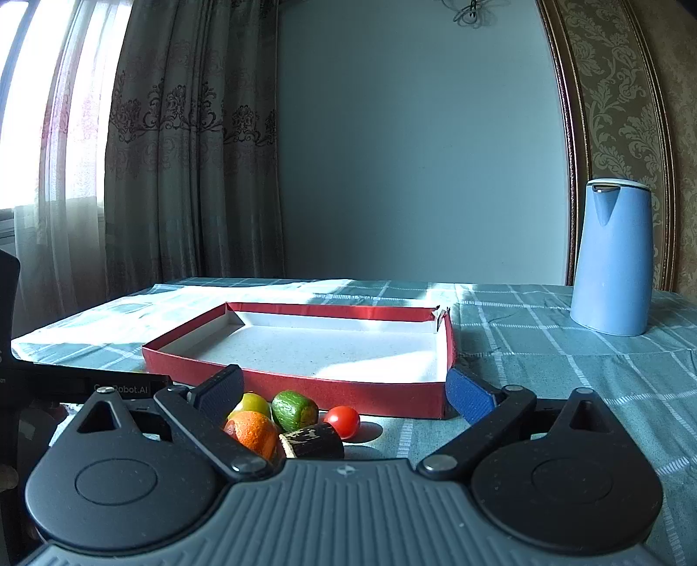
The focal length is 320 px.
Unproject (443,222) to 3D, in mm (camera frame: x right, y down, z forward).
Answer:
(369, -250, 1158)

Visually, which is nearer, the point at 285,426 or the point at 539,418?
the point at 539,418

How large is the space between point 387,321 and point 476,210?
84.4 centimetres

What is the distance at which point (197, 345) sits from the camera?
0.394m

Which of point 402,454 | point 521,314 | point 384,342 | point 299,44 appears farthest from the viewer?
point 299,44

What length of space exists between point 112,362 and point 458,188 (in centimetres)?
114.5

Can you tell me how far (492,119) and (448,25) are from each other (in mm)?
470

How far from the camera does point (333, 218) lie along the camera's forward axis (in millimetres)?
1378

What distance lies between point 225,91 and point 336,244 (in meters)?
0.863

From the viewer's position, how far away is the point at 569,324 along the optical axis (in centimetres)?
41.7

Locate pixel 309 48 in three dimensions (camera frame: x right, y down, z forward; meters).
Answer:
(-0.169, -1.168, 1.255)

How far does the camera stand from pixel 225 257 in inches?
48.04

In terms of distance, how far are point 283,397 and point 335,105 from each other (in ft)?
4.458

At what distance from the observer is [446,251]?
1.175m

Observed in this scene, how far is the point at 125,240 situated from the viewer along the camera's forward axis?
3.084 ft

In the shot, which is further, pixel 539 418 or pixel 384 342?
pixel 384 342

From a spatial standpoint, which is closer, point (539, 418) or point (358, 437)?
point (539, 418)

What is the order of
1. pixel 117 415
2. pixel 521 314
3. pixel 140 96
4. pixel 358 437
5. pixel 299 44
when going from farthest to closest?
pixel 299 44 → pixel 140 96 → pixel 521 314 → pixel 358 437 → pixel 117 415

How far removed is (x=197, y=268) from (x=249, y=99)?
79.4 cm

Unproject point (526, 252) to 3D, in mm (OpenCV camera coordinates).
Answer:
(642, -130, 1020)

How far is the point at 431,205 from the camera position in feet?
3.819

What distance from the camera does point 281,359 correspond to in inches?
14.12

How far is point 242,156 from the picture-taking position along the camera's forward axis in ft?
4.242
